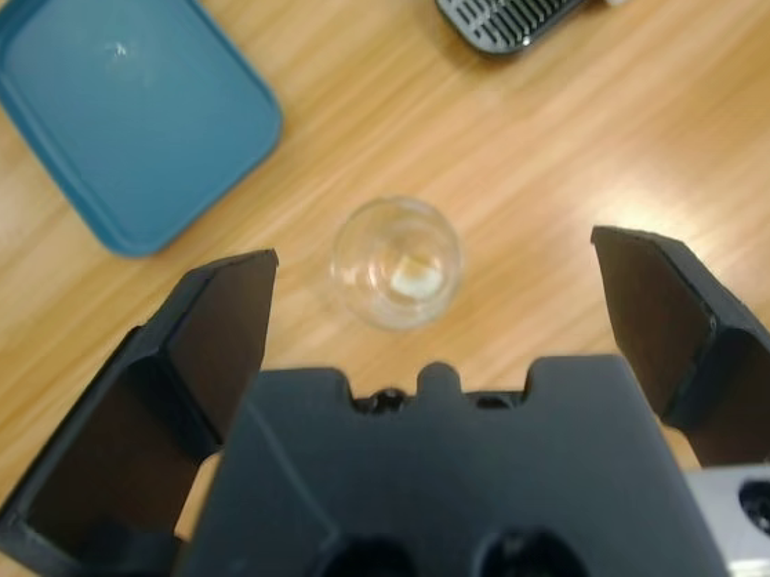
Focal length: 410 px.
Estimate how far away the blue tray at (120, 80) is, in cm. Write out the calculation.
Real size ≈ 16.9 cm
Opposite edges: (38, 155), (208, 16)
Size in the image = √((208 − 38)² + (155 − 16)²) = 220 px
Distance = focal length × real size ÷ size in the image = 410 × 16.9 ÷ 220 = 31.5 cm
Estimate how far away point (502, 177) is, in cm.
29.0
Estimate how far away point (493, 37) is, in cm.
26.4
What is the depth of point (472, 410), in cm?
5.2
